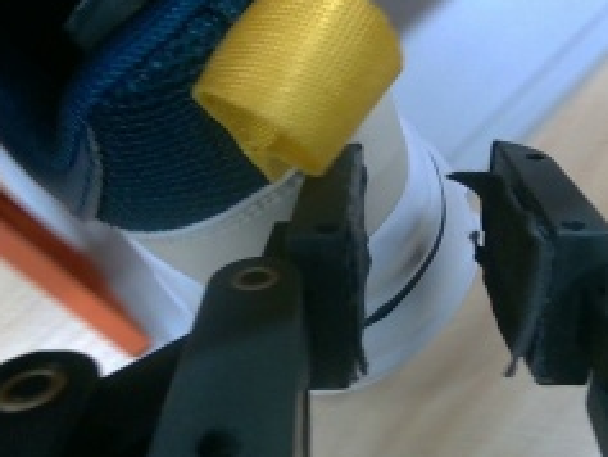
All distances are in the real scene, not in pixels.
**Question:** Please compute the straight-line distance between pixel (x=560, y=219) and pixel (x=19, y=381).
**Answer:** 73 mm.

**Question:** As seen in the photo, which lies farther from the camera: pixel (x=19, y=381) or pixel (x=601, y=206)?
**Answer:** Pixel (x=601, y=206).

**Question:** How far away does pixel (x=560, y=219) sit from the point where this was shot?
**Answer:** 79 mm.

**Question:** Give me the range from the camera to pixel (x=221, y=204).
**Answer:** 113 mm.

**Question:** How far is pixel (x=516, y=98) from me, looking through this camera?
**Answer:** 171 mm.

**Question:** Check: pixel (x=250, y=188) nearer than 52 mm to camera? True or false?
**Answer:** False.

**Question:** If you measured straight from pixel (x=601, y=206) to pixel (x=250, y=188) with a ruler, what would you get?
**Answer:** 113 mm.

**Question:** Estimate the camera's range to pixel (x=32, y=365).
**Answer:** 70 mm.

